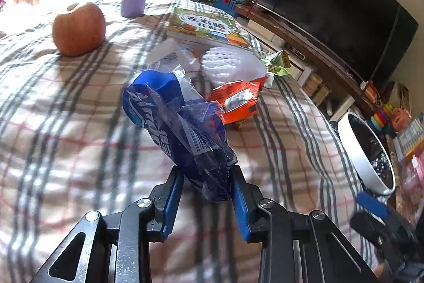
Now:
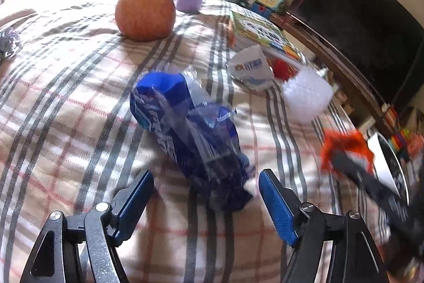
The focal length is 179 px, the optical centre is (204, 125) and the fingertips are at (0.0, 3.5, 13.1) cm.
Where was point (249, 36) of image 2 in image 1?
[184, 30]
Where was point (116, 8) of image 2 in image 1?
[53, 28]
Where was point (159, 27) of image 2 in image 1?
[86, 40]
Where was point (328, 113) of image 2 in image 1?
[281, 97]
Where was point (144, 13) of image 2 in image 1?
[71, 30]
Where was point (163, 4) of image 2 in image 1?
[86, 18]
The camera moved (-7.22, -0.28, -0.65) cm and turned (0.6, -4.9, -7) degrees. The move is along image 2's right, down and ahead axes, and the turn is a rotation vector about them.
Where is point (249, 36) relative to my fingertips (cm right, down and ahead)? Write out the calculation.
Same point in image 1: (184, 30)
Lens distortion: too large to triangulate
Depth ~ 28.8 cm
Right of the camera ~ 8.2 cm
Down from the camera ~ -16.1 cm
Offset = (right, down, depth) - fingertips = (8.2, -16.1, 28.8) - (0.0, 3.5, 13.1) = (8.2, -19.6, 15.7) cm
Between the fingers? no
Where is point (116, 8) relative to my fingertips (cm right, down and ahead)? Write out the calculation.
Same point in image 1: (53, 28)
Lens distortion: too large to triangulate
Depth ~ 18.9 cm
Right of the camera ~ -12.3 cm
Down from the camera ~ -16.4 cm
Offset = (right, down, depth) - fingertips = (-12.3, -16.4, 18.9) - (0.0, 3.5, 13.1) = (-12.3, -19.9, 5.8) cm
Between the fingers? no
